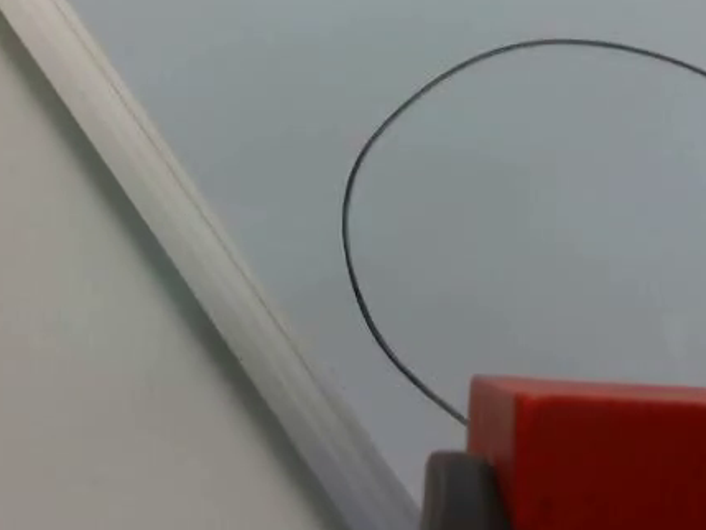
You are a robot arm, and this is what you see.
Operator: What distance separates the spot at (461, 84) from the spot at (206, 471)? (Unit: inches) Tell me briefly.
Robot: Roughly 5.0 inches in a straight line.
Operator: What distance is there between the spot at (280, 254) and the red cube at pixel (665, 494)? (Unit: inches) Answer in a sentence.
Robot: I get 6.7 inches.
Operator: Calculate the distance from the circle at pixel (348, 231) to the spot at (573, 254). (Unit: inches) Tell me briefly.
Robot: Approximately 2.4 inches.
Operator: How far is the spot at (206, 471) from me, looking through this camera? (Unit: inches) Answer in a sentence.
Robot: The depth is 10.3 inches.
Operator: How much distance separates the camera from the circle at pixel (348, 231)? (Unit: inches) Answer in a sentence.
Robot: That's 10.8 inches.
